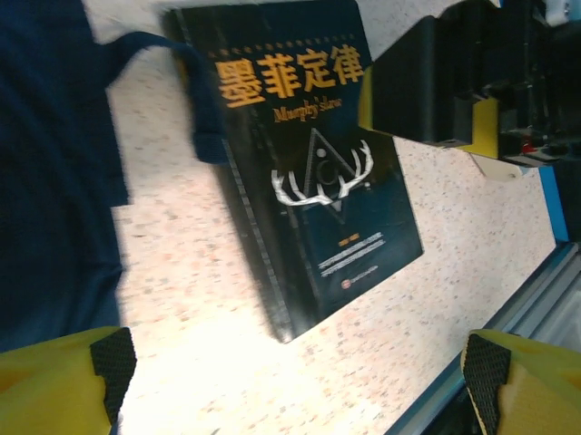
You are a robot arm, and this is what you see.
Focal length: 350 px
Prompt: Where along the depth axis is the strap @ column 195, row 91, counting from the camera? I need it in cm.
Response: ~20.3 cm.

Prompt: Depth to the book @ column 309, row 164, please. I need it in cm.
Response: ~23.6 cm.

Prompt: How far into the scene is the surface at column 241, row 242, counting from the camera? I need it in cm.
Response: ~22.2 cm.

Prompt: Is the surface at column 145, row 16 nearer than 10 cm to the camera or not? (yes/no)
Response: No.

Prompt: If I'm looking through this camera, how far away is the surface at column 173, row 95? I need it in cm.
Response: ~20.5 cm.

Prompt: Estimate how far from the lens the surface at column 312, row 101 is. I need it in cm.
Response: ~23.9 cm.

